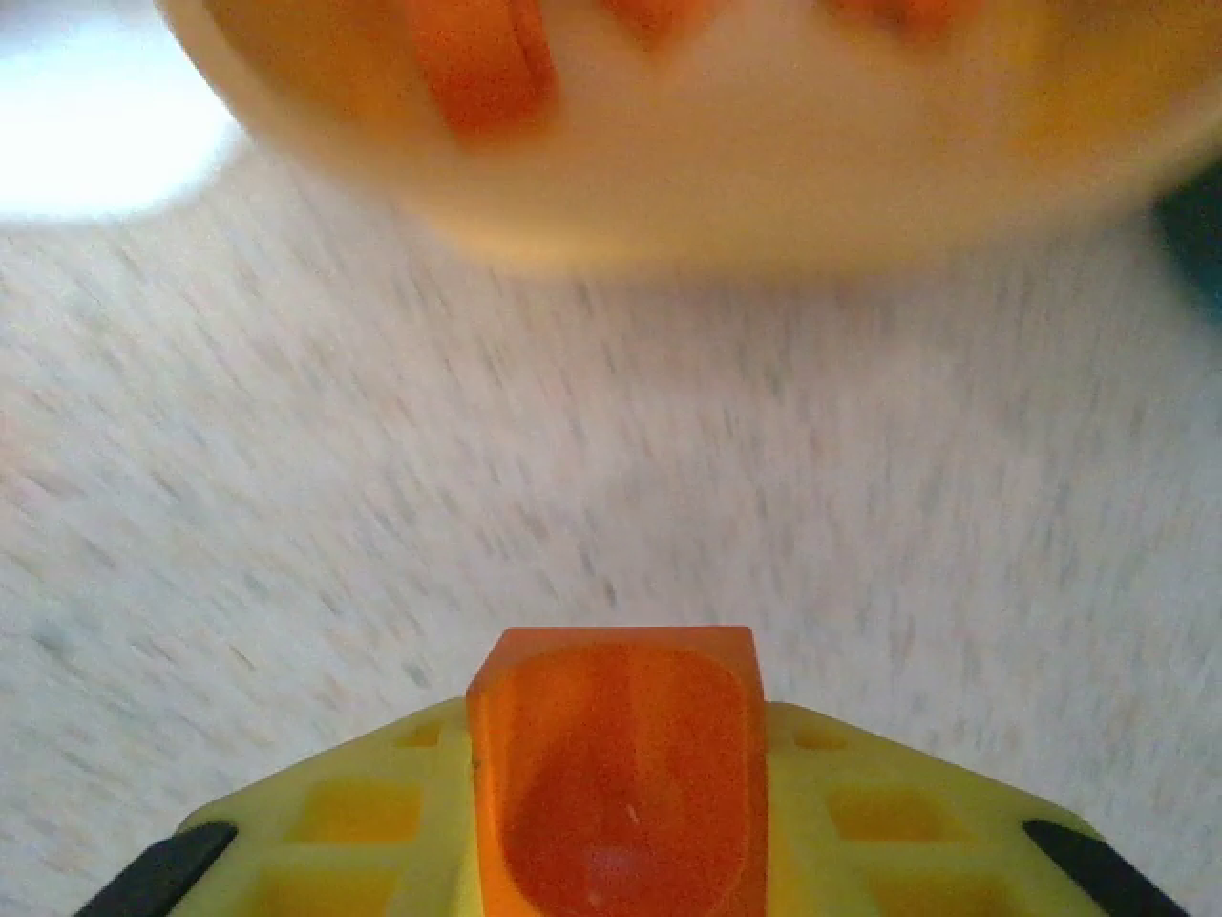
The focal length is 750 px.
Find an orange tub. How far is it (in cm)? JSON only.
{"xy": [764, 172], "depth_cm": 15.9}
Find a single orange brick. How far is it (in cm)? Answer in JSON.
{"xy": [615, 765], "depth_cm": 6.9}
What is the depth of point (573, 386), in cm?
16.1
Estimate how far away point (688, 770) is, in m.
0.07
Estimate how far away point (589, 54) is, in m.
0.16
